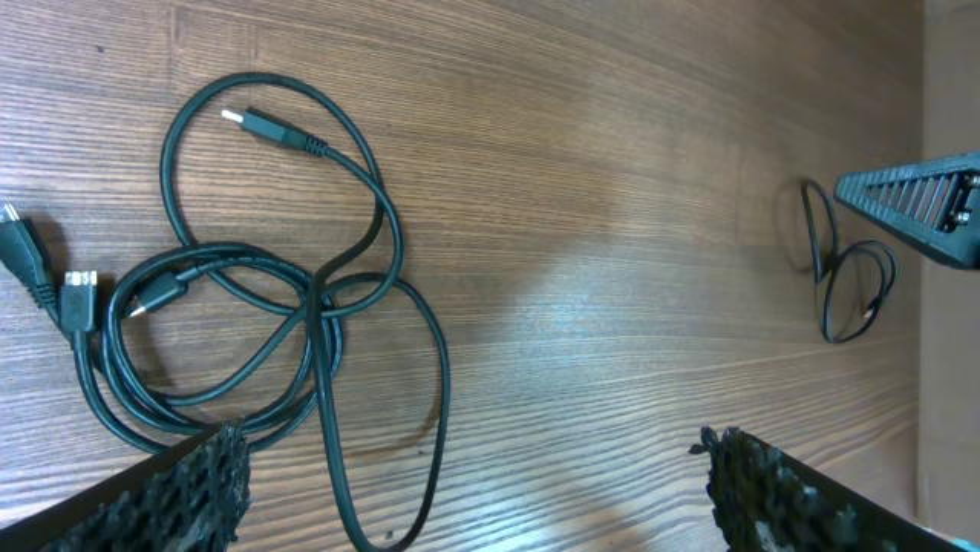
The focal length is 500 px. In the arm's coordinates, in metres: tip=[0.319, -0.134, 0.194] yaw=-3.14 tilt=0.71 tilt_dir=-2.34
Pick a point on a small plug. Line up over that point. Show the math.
Small plug: pixel (80, 290)
Where the gripper would land: (295, 346)
Gap right in the image ≈ -0.092 m
Gap up in the image ≈ 0.030 m
Image right, in the arm's axes = (cos(yaw), sin(yaw)) = (cos(-3.14), sin(-3.14)) = (-1.000, -0.002)
Image up, in the arm's axes = (-sin(yaw), cos(yaw)) = (0.002, -1.000)
Move = gap right × image right + gap up × image up = -0.092 × (-1.000, -0.002) + 0.030 × (0.002, -1.000) = (0.092, -0.030) m
Goal = tip + move = (0.319, -0.134) + (0.092, -0.030) = (0.411, -0.164) m
Length of the move = √(0.092² + (-0.030)²) = 0.097 m
Lined up before moving (within 0.02 m)? 0.097 ≥ 0.02, so no
